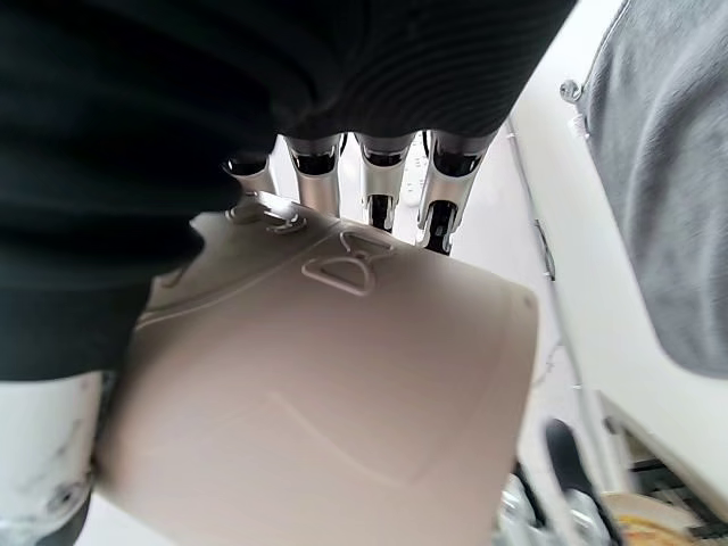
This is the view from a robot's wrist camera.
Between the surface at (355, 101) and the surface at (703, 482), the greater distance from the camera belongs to the surface at (703, 482).
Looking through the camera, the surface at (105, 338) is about 6.5 cm away.
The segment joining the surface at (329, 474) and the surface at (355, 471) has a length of 0.5 cm.
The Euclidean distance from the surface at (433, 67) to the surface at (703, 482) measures 41.6 cm.
